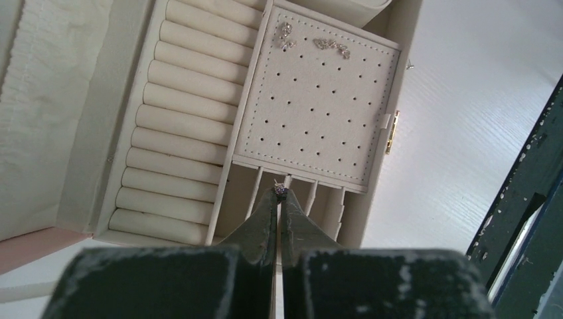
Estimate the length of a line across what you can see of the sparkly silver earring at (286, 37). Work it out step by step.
Physical size ≈ 1.7 cm
Edge pixels: (282, 23), (289, 48)
Size in pixels = √((289 - 282)² + (48 - 23)²) = 26 px
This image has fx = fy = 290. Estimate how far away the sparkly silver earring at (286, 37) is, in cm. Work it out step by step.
Depth = focal length · physical size / size in pixels = 290 · 1.7 / 26 = 19.0 cm
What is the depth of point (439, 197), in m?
0.309
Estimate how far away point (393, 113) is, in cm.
19.8
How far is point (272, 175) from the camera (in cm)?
19.5
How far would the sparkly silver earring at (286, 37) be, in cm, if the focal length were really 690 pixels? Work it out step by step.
Depth = focal length · physical size / size in pixels = 690 · 1.7 / 26 = 45.1 cm
